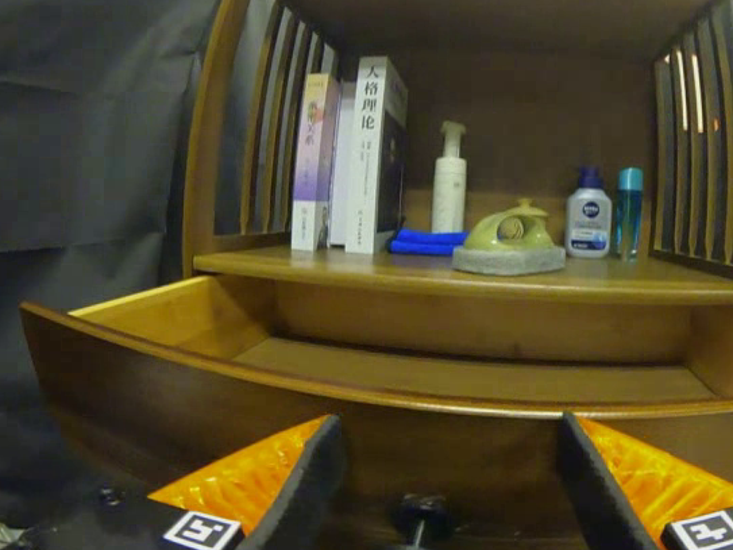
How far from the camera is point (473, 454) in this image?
0.144 metres

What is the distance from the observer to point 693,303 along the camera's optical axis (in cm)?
27.9

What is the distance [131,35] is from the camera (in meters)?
0.779

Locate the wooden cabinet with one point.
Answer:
(219, 153)

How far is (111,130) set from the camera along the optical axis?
79.8 cm

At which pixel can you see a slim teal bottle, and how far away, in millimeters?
[628, 212], 508 millimeters

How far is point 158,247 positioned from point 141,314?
647 mm

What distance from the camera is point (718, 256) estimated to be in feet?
1.204

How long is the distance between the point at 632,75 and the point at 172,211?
958 mm

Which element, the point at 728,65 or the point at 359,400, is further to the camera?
the point at 728,65

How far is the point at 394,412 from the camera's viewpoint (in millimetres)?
150

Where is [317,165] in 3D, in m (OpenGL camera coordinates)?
(-0.060, 0.144, -0.502)

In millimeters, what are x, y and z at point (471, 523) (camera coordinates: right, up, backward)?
(35, -115, -147)

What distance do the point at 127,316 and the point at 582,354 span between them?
42.9 cm

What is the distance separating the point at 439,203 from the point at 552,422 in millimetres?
462

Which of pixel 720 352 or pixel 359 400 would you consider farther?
pixel 720 352

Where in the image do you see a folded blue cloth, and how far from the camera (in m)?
[424, 238], 0.519 m

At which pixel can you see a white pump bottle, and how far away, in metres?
[450, 179], 0.554 metres

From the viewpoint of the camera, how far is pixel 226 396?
17.1 cm

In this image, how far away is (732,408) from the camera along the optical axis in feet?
0.380

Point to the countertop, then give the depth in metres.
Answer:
[667,285], 0.305 metres

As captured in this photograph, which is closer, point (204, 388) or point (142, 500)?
point (142, 500)
